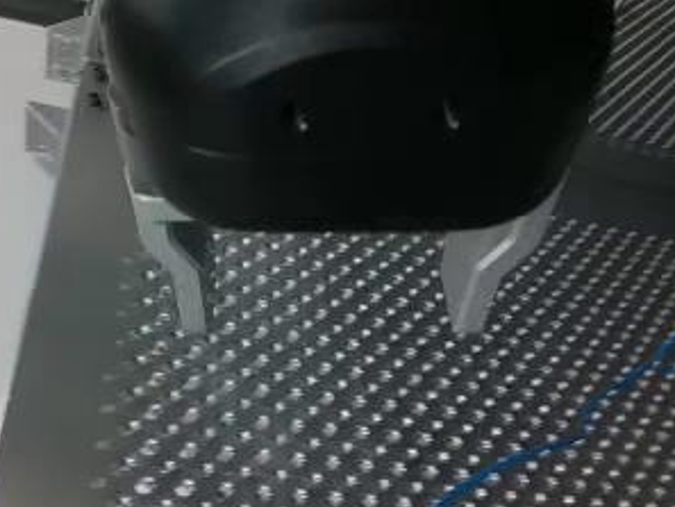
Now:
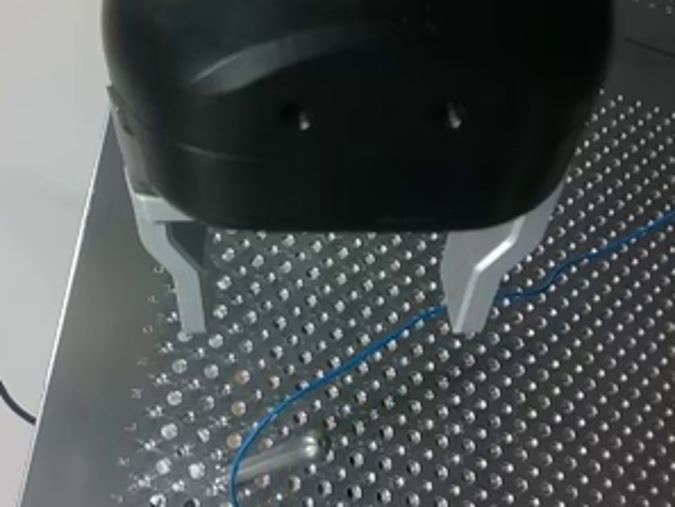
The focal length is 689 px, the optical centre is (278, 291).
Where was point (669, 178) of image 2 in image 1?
[665, 302]
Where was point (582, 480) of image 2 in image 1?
out of view
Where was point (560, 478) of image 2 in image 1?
out of view
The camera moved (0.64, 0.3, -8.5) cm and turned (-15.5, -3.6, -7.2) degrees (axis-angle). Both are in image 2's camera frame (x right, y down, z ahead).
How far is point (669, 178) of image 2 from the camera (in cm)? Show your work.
Match in image 1: (665, 302)
Lens distortion: small
Without the rotation = (665, 302) rotated by (15.5, 3.6, 7.2) degrees = (742, 164)
Shift in x = 742 - 669 = 73 px
Pixels from centre = 742 - 278 = 464 px
Depth = (focal length * move right - pixels from centre * move ahead) / shift = (689 * 0.64 - 464 * (-8.5)) / 73 = (440.96 - (-3944)) / 73 = 4384.96 / 73 = 60.1 cm
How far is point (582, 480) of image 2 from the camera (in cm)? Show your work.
Match in image 1: out of view, so can't triangulate
Depth ~ 48.7 cm
